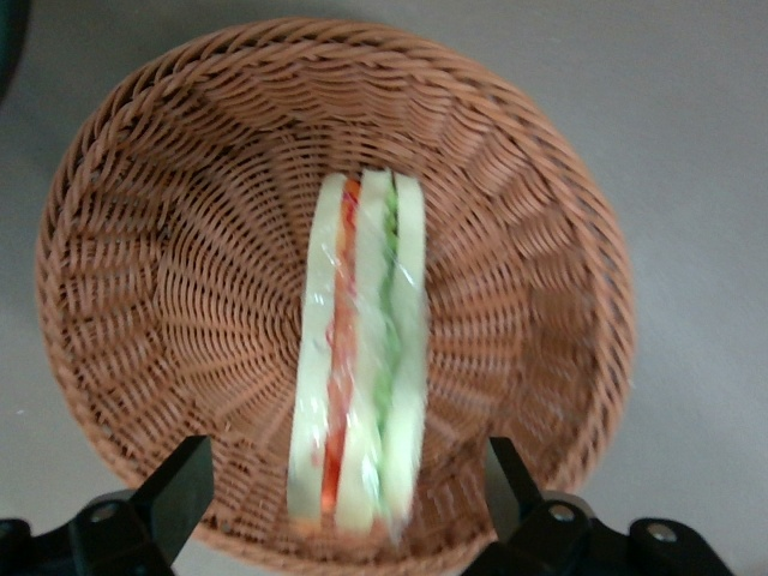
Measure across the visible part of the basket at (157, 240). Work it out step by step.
Physical size ~ 28.8 cm
Edge pixels: (36, 296), (631, 296)
Size in the image = 631 - 36 = 595 px
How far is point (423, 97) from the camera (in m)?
0.197
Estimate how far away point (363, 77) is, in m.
0.197
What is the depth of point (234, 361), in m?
0.282
